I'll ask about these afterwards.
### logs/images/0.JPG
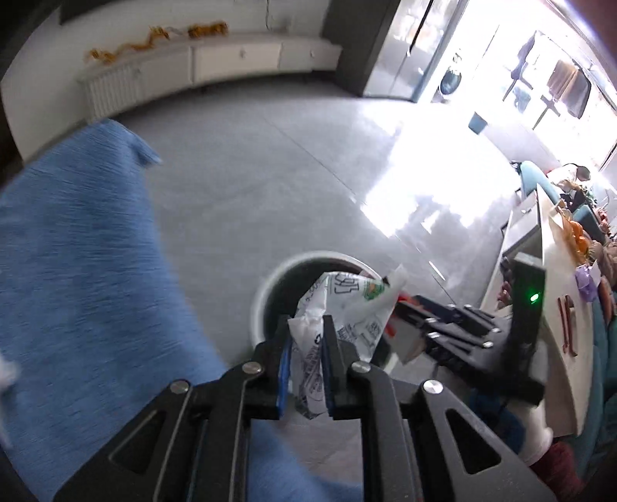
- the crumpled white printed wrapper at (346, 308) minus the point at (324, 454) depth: -297 mm
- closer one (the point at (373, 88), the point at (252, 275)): the point at (252, 275)
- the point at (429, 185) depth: 1102 mm
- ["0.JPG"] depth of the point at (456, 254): 895 mm
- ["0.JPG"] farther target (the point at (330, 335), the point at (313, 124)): the point at (313, 124)
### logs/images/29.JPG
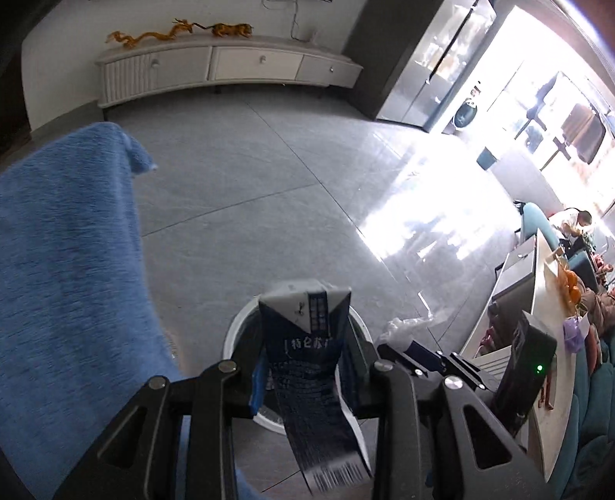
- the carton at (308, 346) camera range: 89 mm
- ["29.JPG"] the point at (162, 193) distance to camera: 693 mm
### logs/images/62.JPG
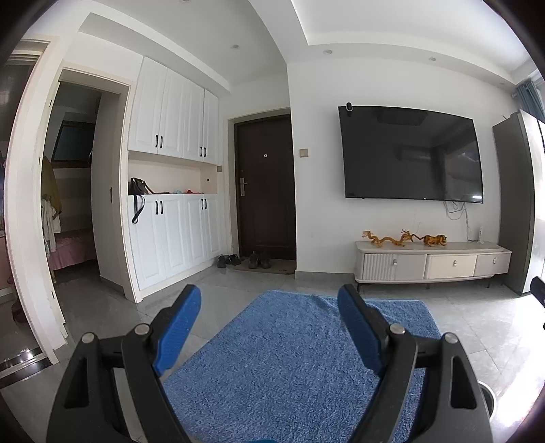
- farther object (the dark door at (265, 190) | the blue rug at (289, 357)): the dark door
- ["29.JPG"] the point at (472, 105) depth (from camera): 2088 mm
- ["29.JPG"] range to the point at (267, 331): 90 mm
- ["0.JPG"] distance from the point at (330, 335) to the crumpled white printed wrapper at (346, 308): 43 mm
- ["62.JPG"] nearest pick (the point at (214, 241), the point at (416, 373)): the point at (416, 373)
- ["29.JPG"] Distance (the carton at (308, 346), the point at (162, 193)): 818 mm
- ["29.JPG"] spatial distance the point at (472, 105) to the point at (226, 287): 3421 mm
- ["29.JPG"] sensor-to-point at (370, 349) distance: 88 mm
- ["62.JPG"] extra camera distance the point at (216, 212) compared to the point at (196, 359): 2259 mm
